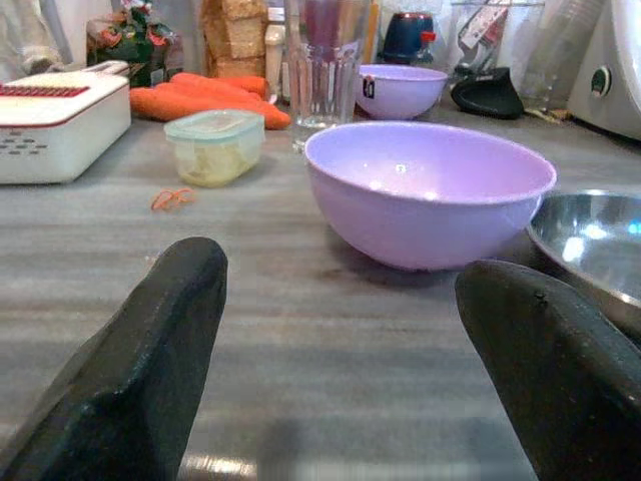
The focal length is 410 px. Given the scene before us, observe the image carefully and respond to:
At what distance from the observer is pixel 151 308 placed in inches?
2.66

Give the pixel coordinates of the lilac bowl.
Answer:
(429, 190)

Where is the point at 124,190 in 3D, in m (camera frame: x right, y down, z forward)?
(-0.163, -0.040, 0.331)

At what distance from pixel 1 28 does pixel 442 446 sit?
3.048ft

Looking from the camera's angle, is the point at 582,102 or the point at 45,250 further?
the point at 582,102

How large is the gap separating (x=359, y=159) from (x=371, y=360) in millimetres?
151

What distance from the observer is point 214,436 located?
148mm

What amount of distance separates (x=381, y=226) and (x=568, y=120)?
1.916 ft

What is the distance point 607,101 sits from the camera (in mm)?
516

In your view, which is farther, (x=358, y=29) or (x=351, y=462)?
(x=358, y=29)

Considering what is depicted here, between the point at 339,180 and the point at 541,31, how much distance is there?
62.5cm

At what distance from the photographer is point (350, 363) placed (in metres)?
0.18

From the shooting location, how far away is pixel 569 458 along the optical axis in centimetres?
6.6

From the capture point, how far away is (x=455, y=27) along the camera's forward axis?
0.65 meters

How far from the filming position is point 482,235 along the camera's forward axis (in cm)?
19.9

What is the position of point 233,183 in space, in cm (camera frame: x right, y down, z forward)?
(-7.8, -4.9, 35.2)

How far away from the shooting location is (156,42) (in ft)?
1.92

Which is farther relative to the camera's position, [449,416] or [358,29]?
[358,29]
